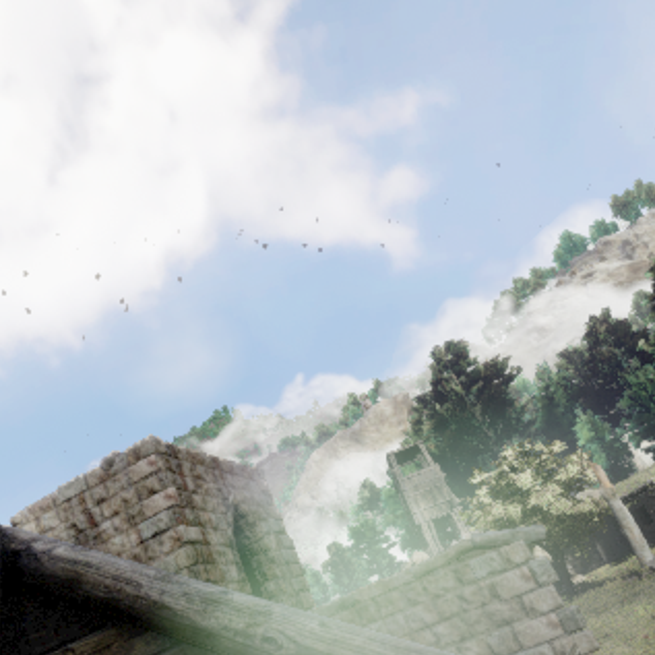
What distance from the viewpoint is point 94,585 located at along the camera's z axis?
4488 mm

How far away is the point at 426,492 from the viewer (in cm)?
5200

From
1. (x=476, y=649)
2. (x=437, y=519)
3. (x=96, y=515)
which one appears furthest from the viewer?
(x=437, y=519)

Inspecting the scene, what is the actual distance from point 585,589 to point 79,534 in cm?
2680

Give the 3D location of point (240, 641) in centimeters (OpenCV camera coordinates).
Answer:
(-57, 206, 401)

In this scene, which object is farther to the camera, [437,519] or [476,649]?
[437,519]

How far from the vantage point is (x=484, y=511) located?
1243 inches

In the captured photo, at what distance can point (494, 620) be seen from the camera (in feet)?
38.2

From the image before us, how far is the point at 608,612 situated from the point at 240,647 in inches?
950

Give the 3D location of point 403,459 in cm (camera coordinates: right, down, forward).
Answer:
(601, 1155, 5571)

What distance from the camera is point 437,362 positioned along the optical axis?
57.3 meters

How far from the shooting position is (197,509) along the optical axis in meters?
13.9

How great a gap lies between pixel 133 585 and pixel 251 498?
13.0 metres

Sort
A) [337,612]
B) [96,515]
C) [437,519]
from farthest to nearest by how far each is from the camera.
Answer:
1. [437,519]
2. [96,515]
3. [337,612]

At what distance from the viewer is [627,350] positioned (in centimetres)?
5517

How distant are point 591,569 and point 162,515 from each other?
3084 centimetres

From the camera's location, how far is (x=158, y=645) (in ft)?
14.4

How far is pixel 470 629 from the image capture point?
11.7m

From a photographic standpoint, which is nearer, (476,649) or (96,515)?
(476,649)

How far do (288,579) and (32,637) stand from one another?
40.9ft

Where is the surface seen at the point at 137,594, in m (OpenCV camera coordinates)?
(-1.36, 1.92, 4.35)

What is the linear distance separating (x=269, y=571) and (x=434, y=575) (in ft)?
17.2

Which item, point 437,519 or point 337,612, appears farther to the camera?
point 437,519
